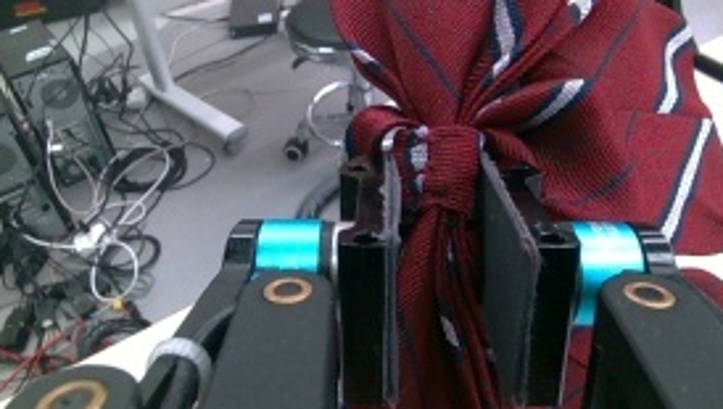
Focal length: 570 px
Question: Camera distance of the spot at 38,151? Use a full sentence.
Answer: The distance between the camera and the spot at 38,151 comes out to 1.31 m.

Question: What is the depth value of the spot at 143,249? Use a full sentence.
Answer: The camera is separated from the spot at 143,249 by 1.35 m.

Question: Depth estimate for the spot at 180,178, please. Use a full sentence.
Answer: The spot at 180,178 appears at a camera distance of 1.55 m.

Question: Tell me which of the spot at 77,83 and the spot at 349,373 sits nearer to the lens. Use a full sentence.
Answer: Comparing the spot at 77,83 with the spot at 349,373, the nearer to the camera is the spot at 349,373.

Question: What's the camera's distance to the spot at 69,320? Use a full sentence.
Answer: The spot at 69,320 is at a depth of 1.21 m.

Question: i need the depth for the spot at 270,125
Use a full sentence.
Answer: Along the camera's viewing axis, the spot at 270,125 is 1.69 m out.

